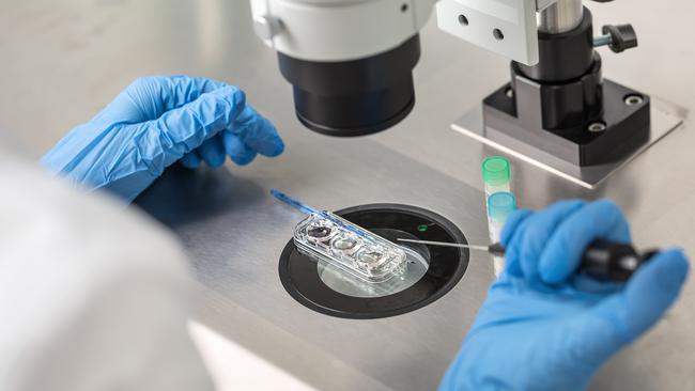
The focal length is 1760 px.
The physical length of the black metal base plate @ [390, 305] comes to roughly 4.1 inches.
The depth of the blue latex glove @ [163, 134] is 41.9 inches.
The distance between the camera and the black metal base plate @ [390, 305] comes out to 38.4 inches.
